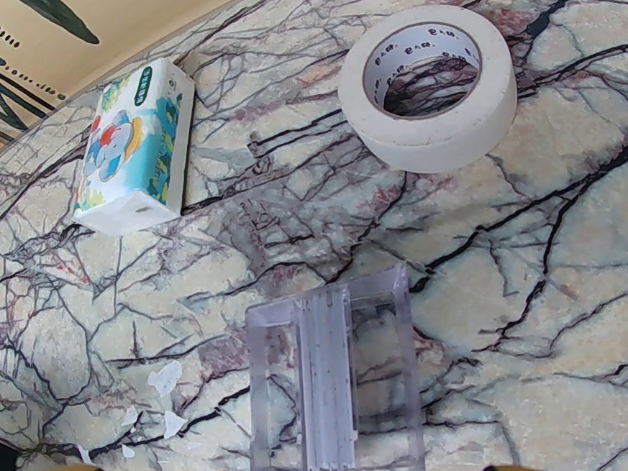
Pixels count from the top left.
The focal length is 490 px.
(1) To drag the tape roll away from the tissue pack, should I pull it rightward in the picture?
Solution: Yes
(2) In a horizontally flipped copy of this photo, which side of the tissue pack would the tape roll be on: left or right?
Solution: Left
